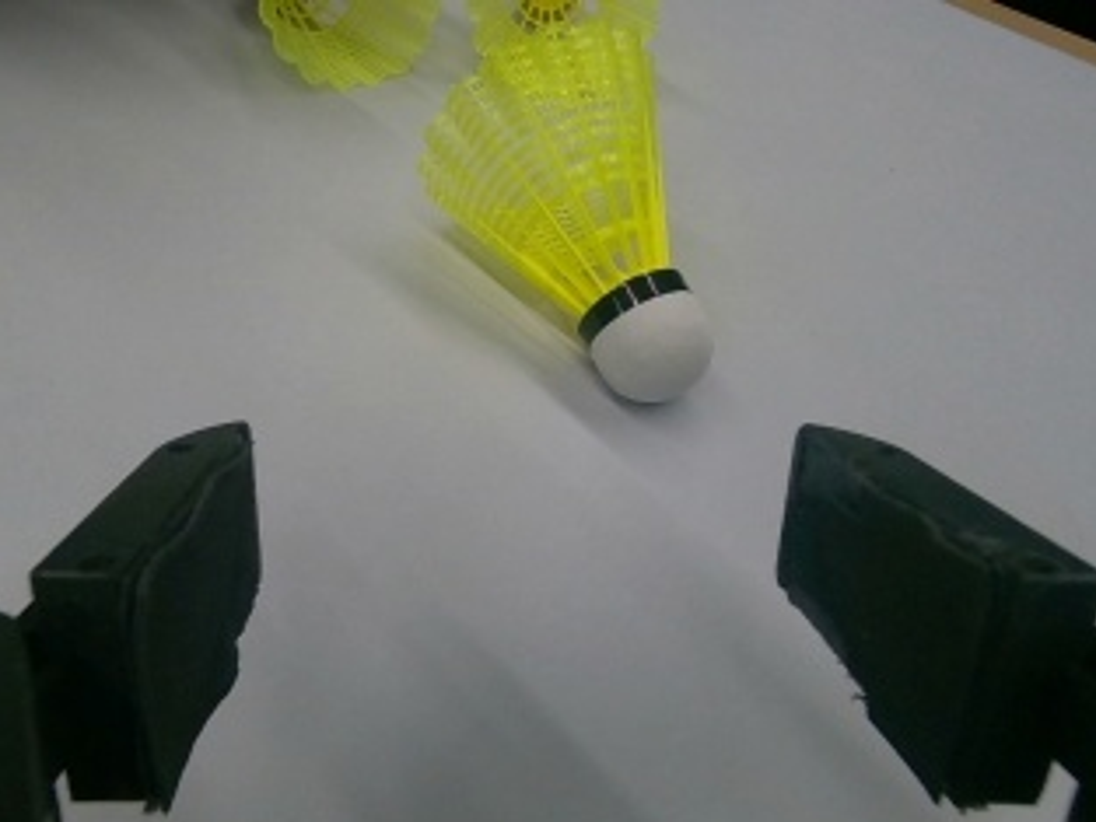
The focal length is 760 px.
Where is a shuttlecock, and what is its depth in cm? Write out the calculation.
Pixel: (355, 43)
Endpoints: (274, 45), (425, 45)
Apparent span = 425 - 274 = 151 px
Physical span ≈ 5.2 cm
Distance from the camera = focal length · physical span / apparent span = 760 · 5.2 / 151 = 26.2 cm
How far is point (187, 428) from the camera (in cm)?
16.2
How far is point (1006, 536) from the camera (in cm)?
6.9
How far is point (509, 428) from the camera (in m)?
0.17
